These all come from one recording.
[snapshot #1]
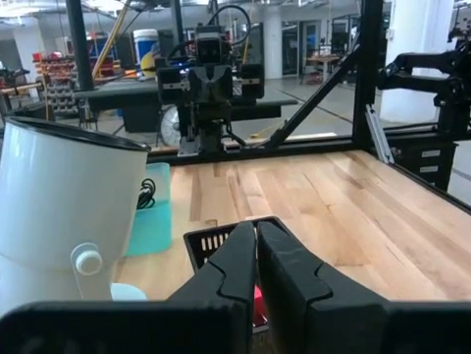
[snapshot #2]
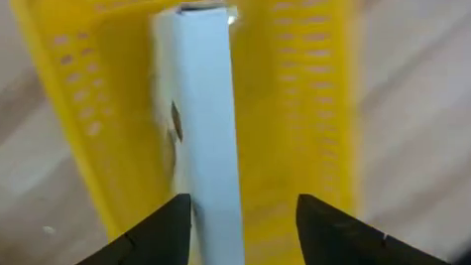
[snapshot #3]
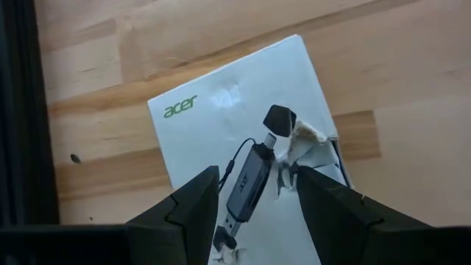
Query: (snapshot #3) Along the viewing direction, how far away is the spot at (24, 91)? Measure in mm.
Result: 184 millimeters
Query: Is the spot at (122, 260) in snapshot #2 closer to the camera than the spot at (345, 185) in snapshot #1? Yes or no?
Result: yes
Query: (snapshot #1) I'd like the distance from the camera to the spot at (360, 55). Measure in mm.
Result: 709 millimeters
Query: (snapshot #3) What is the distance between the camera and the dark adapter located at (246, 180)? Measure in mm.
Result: 126 millimeters
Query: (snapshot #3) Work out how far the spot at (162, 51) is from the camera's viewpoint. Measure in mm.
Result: 164 millimeters
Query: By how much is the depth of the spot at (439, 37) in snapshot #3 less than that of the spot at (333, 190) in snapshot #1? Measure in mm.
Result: 462 millimeters
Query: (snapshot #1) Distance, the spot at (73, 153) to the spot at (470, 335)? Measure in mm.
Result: 218 millimeters
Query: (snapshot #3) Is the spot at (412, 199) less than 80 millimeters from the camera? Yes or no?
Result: no
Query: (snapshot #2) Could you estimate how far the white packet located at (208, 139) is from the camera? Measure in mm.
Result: 91 millimeters
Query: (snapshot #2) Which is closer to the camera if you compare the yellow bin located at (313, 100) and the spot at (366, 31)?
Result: the yellow bin located at (313, 100)
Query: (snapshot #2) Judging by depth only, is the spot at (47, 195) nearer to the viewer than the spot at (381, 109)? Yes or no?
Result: yes
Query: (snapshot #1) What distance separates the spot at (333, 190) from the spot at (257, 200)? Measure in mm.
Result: 142 millimeters
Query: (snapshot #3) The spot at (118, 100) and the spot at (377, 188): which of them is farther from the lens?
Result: the spot at (118, 100)
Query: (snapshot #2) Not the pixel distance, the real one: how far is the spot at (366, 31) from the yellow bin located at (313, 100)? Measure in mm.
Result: 74 millimeters
